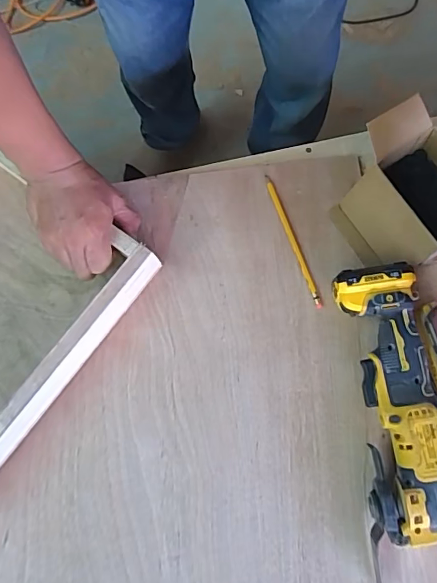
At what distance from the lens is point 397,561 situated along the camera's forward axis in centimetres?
48.5

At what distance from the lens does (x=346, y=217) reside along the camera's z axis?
0.549 metres

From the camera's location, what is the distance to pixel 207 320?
55.1 cm

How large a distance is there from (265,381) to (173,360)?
10.8cm

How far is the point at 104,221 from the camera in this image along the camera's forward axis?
1.682 ft

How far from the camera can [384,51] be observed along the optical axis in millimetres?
1158

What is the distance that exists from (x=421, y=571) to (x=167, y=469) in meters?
0.274

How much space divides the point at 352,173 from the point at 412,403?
0.948 ft

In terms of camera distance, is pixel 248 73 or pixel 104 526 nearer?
pixel 104 526

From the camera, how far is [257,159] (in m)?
0.593

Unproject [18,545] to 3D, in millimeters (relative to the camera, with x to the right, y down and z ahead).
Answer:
(-196, 247, 529)

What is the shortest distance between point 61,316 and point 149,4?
0.423 metres

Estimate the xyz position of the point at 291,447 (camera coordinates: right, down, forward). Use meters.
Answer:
(0.083, 0.161, 0.514)

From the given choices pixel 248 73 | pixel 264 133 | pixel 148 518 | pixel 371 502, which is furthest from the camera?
pixel 248 73

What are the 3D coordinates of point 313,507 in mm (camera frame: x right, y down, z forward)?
(103, 217, 502)

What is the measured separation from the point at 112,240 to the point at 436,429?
39.2 centimetres

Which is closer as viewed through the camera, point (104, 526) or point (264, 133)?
point (104, 526)

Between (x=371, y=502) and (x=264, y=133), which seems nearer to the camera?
(x=371, y=502)

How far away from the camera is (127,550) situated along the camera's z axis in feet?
1.696

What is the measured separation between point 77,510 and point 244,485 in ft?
0.573

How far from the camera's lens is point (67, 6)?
4.323ft

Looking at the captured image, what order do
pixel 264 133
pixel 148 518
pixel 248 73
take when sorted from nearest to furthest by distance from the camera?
pixel 148 518, pixel 264 133, pixel 248 73

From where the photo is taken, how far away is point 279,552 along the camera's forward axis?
498 millimetres
